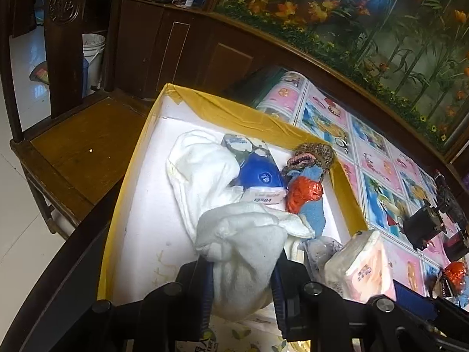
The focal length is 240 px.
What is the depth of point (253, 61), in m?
1.255
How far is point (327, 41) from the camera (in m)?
1.141
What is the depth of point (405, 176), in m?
0.525
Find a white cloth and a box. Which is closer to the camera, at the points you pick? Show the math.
White cloth: at (201, 168), depth ~ 19.1 cm
Box: at (147, 245), depth ~ 16.3 cm
Depths: 16.3 < 19.1
Closer to the camera: box
